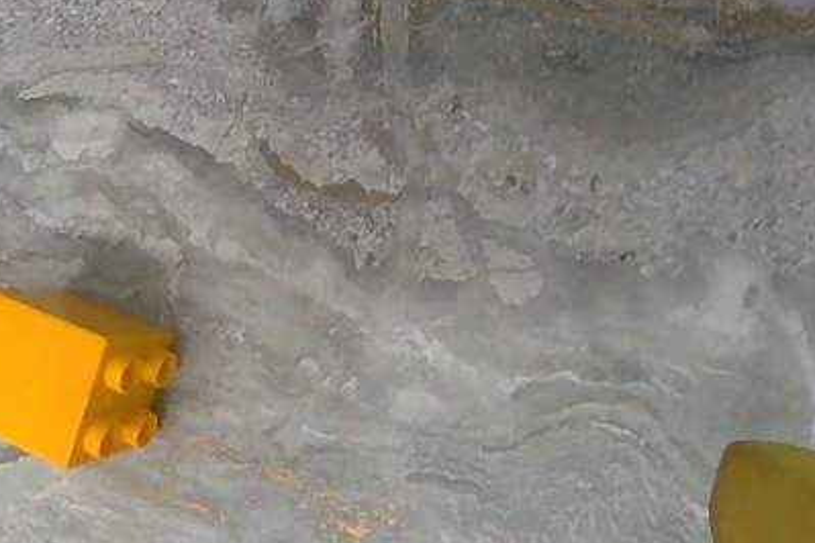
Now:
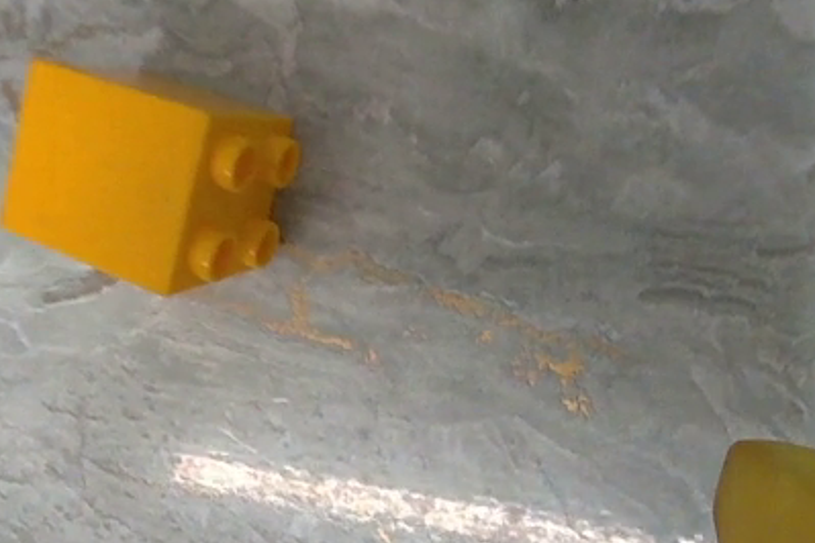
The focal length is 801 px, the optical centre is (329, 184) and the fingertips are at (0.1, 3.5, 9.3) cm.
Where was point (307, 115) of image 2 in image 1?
[184, 332]
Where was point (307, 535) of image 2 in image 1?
out of view
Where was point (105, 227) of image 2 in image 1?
[25, 414]
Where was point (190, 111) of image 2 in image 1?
[94, 335]
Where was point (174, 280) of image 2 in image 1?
[72, 457]
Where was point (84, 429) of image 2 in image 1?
out of view
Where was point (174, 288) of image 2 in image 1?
[72, 463]
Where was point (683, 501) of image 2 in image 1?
out of view
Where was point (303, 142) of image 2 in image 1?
[180, 353]
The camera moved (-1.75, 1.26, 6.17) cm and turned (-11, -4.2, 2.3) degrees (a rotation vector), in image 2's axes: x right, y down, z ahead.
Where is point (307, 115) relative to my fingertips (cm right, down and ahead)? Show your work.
Match in image 1: (184, 332)
Lens distortion: small
Corrected for the turn = (184, 332) rotated by (11, 4.2, -2.3) degrees = (249, 180)
Disparity in y = 180 - 115 = 65 px
Pixels from centre = 180 - 184 = -4 px
Depth = (focal length * move down - pixels from centre * move ahead) / disparity = (801 * 1.26 - (-4) * 6.17) / 65 = (1009.26 - (-24.68)) / 65 = 1033.94 / 65 = 15.9 cm
Right of the camera = (x - centre x) * depth / focal length = (307 - 329) * 15.9 / 801 = -0.4 cm
Down from the camera = (y - centre y) * depth / focal length = (115 - 184) * 15.9 / 801 = -1.4 cm
Offset = (right, down, depth) - fingertips = (-0.4, -1.4, 15.9) - (0.1, 3.5, 9.3) = (-0.5, -4.9, 6.6) cm
Between the fingers? no
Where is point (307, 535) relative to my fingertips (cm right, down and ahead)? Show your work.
Match in image 1: out of view, so can't triangulate
Depth ≈ 15.9 cm
Right of the camera = (x - centre x) * depth / focal length = (307 - 329) * 15.9 / 801 = -0.4 cm
Down from the camera = (y - centre y) * depth / focal length = (535 - 184) * 15.9 / 801 = 7.0 cm
Offset = (right, down, depth) - fingertips = (-0.4, 7.0, 15.9) - (0.1, 3.5, 9.3) = (-0.5, 3.5, 6.6) cm
Between the fingers? no
